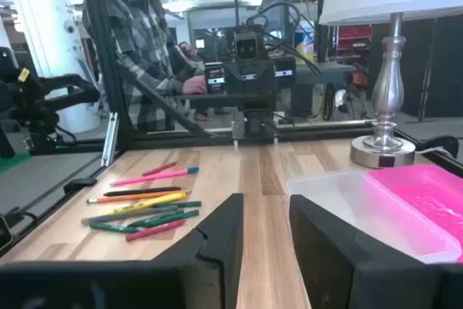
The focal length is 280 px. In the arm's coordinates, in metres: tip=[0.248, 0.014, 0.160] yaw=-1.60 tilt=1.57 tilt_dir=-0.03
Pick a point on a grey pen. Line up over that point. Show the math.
Grey pen: pixel (105, 218)
Where the gripper would land: below the picture
Gap right in the picture ≈ -0.234 m
Gap up in the picture ≈ 0.285 m
Picture right, in the arm's axes = (cos(yaw), sin(yaw)) = (cos(-1.60), sin(-1.60)) = (-0.029, -1.000)
Picture up, in the arm's axes = (-sin(yaw), cos(yaw)) = (1.000, -0.029)
Move = gap right × picture right + gap up × picture up = -0.234 × (-0.029, -1.000) + 0.285 × (1.000, -0.029) = (0.292, 0.226) m
Target = tip + move = (0.248, 0.014) + (0.292, 0.226) = (0.540, 0.240) m
Distance to move = √(0.292² + 0.226²) = 0.369 m
Lined up already (within 0.02 m)? 0.369 ≥ 0.02, so no
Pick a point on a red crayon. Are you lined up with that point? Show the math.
Red crayon: pixel (170, 226)
Where the gripper would land: below the picture
Gap right in the picture ≈ -0.121 m
Gap up in the picture ≈ 0.255 m
Picture right, in the arm's axes = (cos(yaw), sin(yaw)) = (cos(-1.60), sin(-1.60)) = (-0.029, -1.000)
Picture up, in the arm's axes = (-sin(yaw), cos(yaw)) = (1.000, -0.029)
Move = gap right × picture right + gap up × picture up = -0.121 × (-0.029, -1.000) + 0.255 × (1.000, -0.029) = (0.259, 0.114) m
Target = tip + move = (0.248, 0.014) + (0.259, 0.114) = (0.507, 0.128) m
Distance to move = √(0.259² + 0.114²) = 0.283 m
Lined up (within 0.02 m)? 0.283 ≥ 0.02, so no
